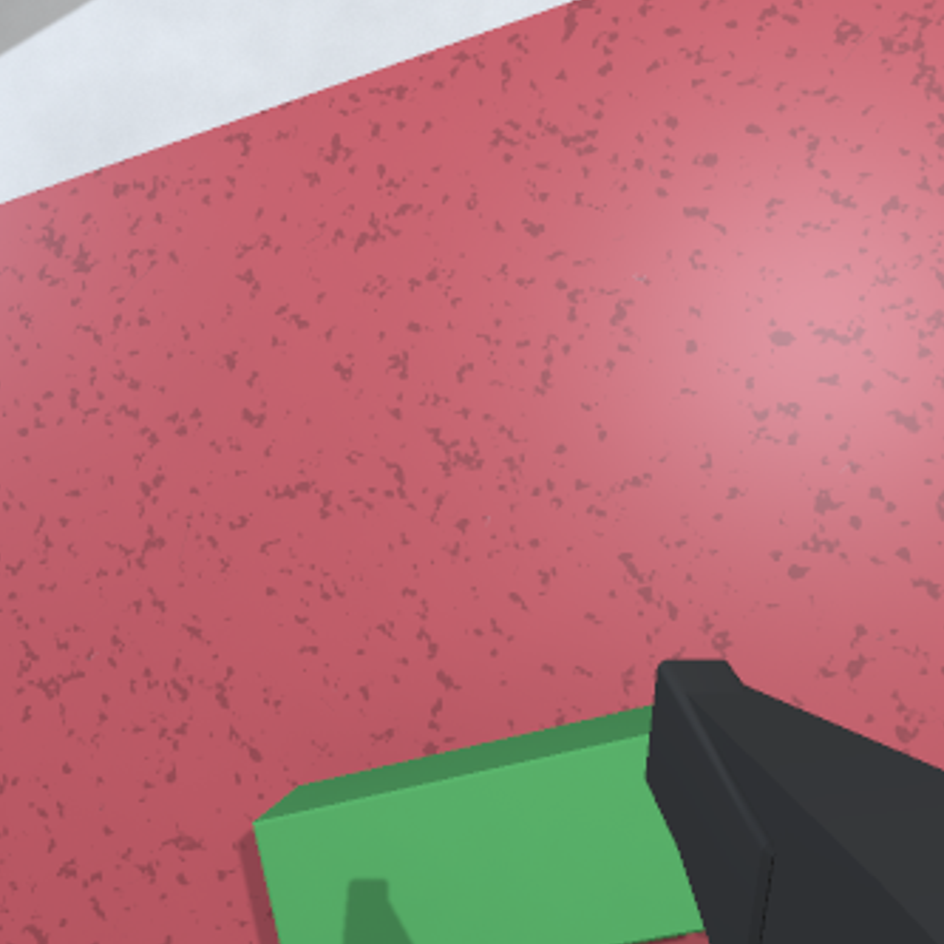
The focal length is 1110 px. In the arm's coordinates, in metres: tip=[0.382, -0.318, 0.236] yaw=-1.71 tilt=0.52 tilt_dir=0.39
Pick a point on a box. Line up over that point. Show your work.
Box: pixel (474, 860)
Where the gripper would land: (514, 588)
Offset right in the image: about -0.007 m
Offset up in the image: about -0.059 m
Image right, in the arm's axes = (cos(yaw), sin(yaw)) = (cos(-1.71), sin(-1.71)) = (-0.139, -0.990)
Image up, in the arm's axes = (-sin(yaw), cos(yaw)) = (0.990, -0.139)
Move = offset right * image right + offset up * image up = -0.007 * (-0.139, -0.990) + (-0.059) * (0.990, -0.139) = (-0.057, 0.015) m
Target = tip + move = (0.382, -0.318) + (-0.057, 0.015) = (0.325, -0.303) m
Length of the move = sqrt((-0.057)^2 + 0.015^2) = 0.059 m
Lined up before moving (within 0.02 m)? 0.059 >= 0.02, so no
